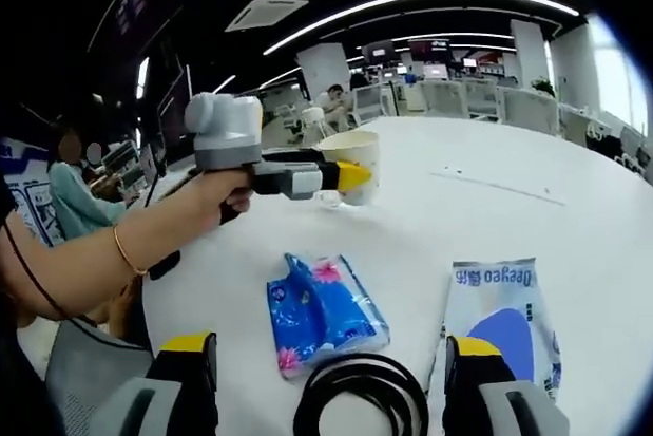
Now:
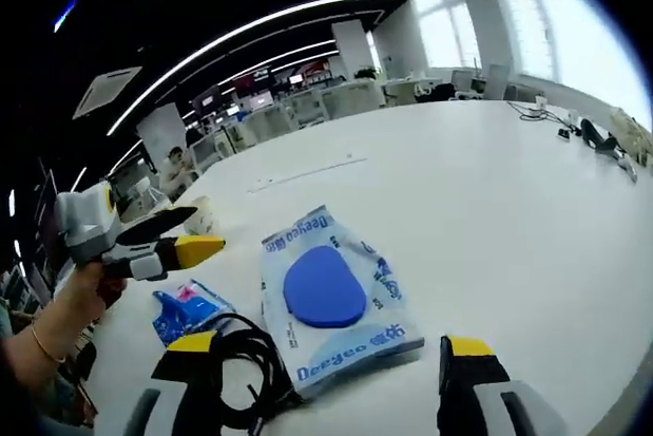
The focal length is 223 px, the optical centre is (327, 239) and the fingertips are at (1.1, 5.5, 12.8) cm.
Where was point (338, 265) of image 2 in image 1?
[524, 346]
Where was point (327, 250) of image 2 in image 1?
[520, 320]
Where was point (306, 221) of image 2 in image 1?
[512, 268]
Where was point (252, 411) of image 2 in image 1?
out of view
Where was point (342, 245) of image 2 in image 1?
[534, 322]
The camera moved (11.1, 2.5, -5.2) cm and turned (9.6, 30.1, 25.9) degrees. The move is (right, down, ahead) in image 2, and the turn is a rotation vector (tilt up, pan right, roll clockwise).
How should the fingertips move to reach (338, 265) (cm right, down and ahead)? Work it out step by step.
Match in image 1: (524, 346)
Lens distortion: too large to triangulate
Depth by eye ~ 23.5 cm
Right of the camera = (x - centre x) * depth / focal length = (338 - 327) * 23.5 / 223 = 1.2 cm
Down from the camera = (y - centre y) * depth / focal length = (265 - 239) * 23.5 / 223 = 2.7 cm
From the fingertips = (right, down, depth) - fingertips = (1.2, 2.7, 23.5) - (1.1, 5.5, 12.8) = (0.1, -2.8, 10.7) cm
Would the fingertips close on that exact spot? no
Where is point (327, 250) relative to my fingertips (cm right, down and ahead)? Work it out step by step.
Match in image 1: (520, 320)
Lens distortion: too large to triangulate
Depth by eye ~ 25.7 cm
Right of the camera = (x - centre x) * depth / focal length = (327 - 327) * 25.7 / 223 = 0.0 cm
Down from the camera = (y - centre y) * depth / focal length = (250 - 239) * 25.7 / 223 = 1.3 cm
From the fingertips = (right, down, depth) - fingertips = (0.0, 1.3, 25.7) - (1.1, 5.5, 12.8) = (-1.1, -4.2, 12.9) cm
Would the fingertips close on that exact spot? no
